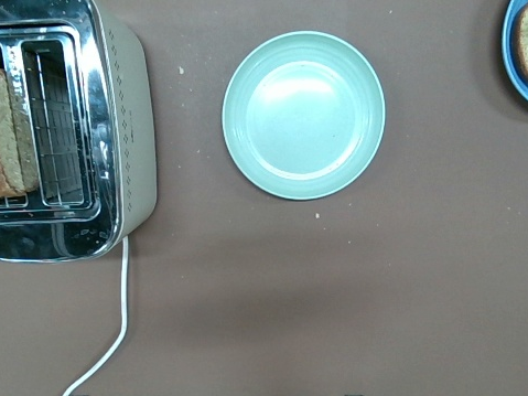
Input: If a hand at the photo's centre retreats from the toaster, does it go left or right?
Output: Right
Input: If you swept your gaze across the photo from one side edge to the other, which edge, left or right, should you start from to reach the toaster as late as possible?
Output: Right
